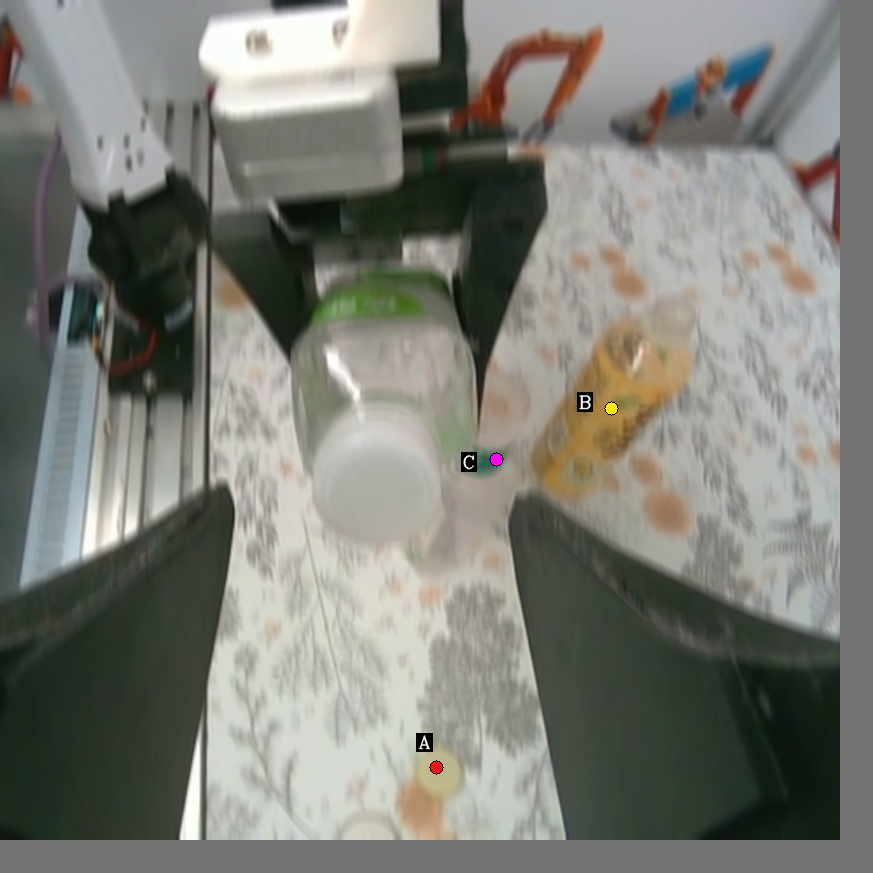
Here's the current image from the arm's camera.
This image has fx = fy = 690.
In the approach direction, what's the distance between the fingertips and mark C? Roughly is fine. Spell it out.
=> Sixteen centimetres.
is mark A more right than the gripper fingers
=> Yes.
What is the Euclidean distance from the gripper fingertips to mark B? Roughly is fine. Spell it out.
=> Thirty-five centimetres.
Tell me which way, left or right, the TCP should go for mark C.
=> Right.
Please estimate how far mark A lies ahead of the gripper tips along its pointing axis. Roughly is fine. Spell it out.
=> Four centimetres.
